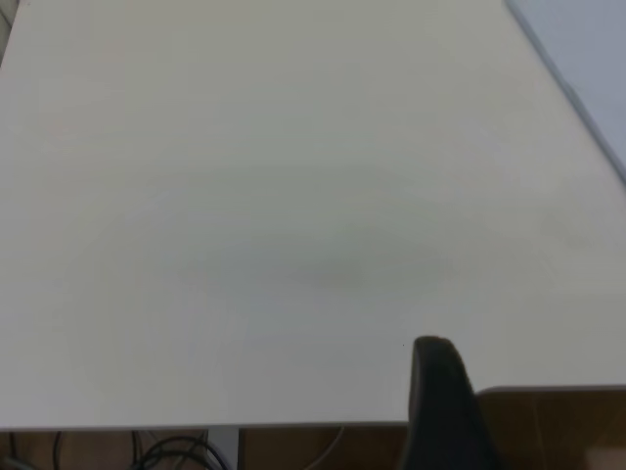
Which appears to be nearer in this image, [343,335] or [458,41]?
[343,335]

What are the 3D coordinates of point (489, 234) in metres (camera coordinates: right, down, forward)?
(0.145, -0.007, 0.514)

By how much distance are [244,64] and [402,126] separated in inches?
6.78

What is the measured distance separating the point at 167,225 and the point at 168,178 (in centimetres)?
4.9

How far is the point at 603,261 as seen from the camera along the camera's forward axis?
1.649ft

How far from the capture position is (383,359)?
18.30 inches

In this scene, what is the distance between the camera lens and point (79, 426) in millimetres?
442

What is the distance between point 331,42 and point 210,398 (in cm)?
37.1

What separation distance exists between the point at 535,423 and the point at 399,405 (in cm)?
83.4

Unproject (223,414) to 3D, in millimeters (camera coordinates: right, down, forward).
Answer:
(-71, 128, 446)

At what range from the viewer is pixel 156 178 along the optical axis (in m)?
0.540

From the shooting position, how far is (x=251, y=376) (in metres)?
0.458

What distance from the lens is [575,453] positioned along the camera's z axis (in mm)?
1159

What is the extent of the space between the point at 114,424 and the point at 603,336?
379 millimetres

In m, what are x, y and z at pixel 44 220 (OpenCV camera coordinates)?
(-0.237, -0.018, 0.520)

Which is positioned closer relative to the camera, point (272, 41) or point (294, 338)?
point (294, 338)

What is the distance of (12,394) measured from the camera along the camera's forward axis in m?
0.452

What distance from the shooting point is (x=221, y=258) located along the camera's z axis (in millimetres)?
504

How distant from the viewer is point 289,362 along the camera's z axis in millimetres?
463

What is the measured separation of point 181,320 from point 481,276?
24.7 centimetres
